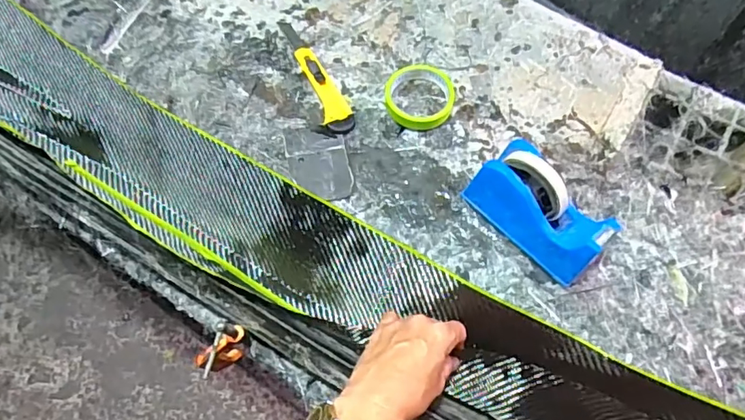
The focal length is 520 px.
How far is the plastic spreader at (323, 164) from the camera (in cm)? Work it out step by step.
Edges: (322, 133), (322, 198)
True size across the line of sight ≈ 8.1 cm
Apparent size = 198 - 133 = 65 px
Depth = focal length × true size / apparent size = 520 × 8.1 / 65 = 64.8 cm
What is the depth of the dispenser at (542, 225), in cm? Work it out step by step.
Edges: (485, 162), (594, 259)
True size across the line of sight ≈ 16.2 cm
Apparent size = √((594 - 485)² + (259 - 162)²) = 146 px
Depth = focal length × true size / apparent size = 520 × 16.2 / 146 = 57.7 cm
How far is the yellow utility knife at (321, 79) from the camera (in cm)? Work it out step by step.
Edges: (289, 23), (335, 134)
True size across the line of sight ≈ 16.3 cm
Apparent size = √((335 - 289)² + (134 - 23)²) = 120 px
Depth = focal length × true size / apparent size = 520 × 16.3 / 120 = 70.6 cm
